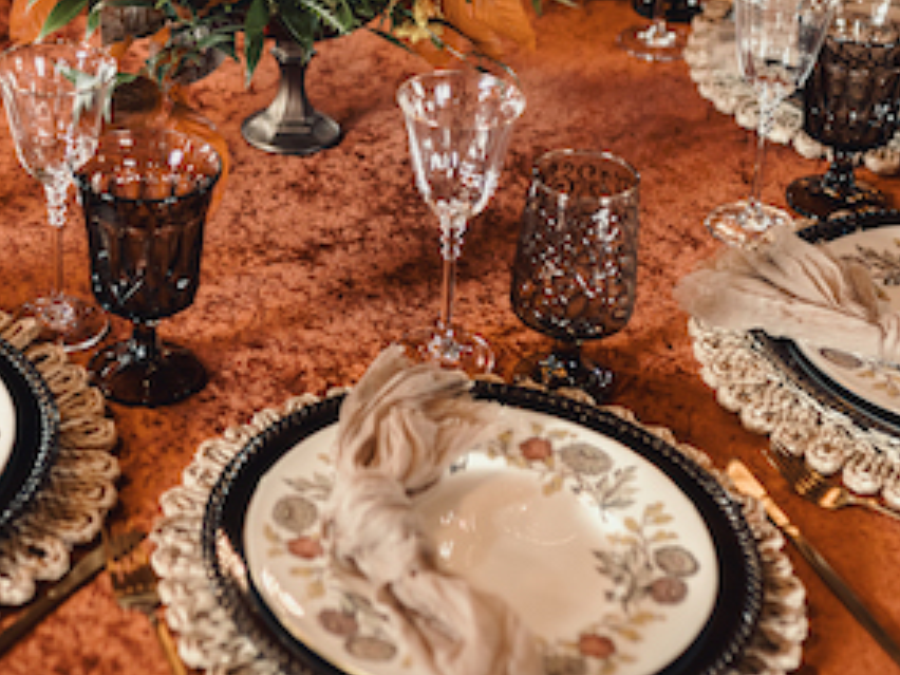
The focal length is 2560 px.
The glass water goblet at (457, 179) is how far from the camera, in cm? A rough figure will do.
169 centimeters.
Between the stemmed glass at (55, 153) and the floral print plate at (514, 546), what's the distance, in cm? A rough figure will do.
43 centimeters.
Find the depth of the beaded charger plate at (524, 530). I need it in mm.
1507 millimeters.
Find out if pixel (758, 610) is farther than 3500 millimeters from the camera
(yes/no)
No.
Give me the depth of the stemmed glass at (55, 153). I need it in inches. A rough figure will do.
67 inches.
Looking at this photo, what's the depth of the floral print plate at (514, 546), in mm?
1495 millimeters.
